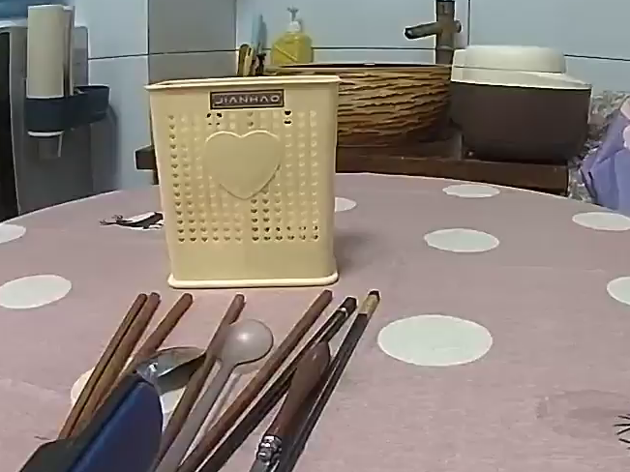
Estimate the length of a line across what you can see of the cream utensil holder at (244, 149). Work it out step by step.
Real span ≈ 12.9 cm
Edge pixels: (159, 183), (332, 180)
Span in the image = √((332 − 159)² + (183 − 180)²) = 173 px
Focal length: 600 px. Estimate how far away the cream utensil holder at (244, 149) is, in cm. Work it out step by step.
Depth = focal length × real span / span in the image = 600 × 12.9 / 173 = 44.7 cm
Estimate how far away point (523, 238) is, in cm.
57.4
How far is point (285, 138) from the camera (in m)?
0.419
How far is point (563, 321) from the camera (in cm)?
39.3
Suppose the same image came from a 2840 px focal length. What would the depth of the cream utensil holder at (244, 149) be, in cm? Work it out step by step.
Depth = focal length × real span / span in the image = 2840 × 12.9 / 173 = 211.8 cm
